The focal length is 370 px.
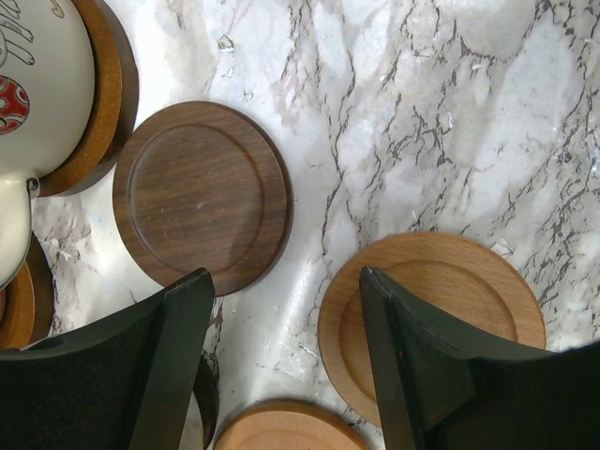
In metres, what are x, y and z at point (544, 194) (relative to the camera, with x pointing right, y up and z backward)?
(0.092, 0.014, -0.140)

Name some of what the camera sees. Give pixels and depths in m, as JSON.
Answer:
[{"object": "light wooden coaster", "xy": [459, 292], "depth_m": 0.146}, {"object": "marble table", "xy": [450, 123], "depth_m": 0.144}, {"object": "cream mug", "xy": [37, 84], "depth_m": 0.139}, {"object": "dark brown coaster", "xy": [202, 197], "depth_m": 0.167}, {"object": "pale coaster", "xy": [286, 434], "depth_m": 0.171}]

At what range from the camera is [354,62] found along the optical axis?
0.150 meters

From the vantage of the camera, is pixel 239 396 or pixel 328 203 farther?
pixel 239 396

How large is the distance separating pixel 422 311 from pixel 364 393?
0.083m

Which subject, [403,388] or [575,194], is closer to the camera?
[403,388]

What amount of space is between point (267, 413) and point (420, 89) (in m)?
0.158

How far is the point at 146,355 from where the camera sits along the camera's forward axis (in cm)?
8.6

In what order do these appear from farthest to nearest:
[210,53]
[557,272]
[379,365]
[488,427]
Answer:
1. [210,53]
2. [557,272]
3. [379,365]
4. [488,427]

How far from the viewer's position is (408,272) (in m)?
0.150

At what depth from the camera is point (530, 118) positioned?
0.451 feet

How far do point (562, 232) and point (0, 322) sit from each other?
0.275 metres

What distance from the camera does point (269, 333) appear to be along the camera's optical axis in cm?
17.4

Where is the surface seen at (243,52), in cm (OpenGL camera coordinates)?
(-2.6, 7.8, -16.0)

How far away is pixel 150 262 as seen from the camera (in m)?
0.177

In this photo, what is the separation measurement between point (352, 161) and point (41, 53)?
0.128 m

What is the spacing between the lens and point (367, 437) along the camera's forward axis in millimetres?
169

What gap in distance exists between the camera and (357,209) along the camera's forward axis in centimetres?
15.7
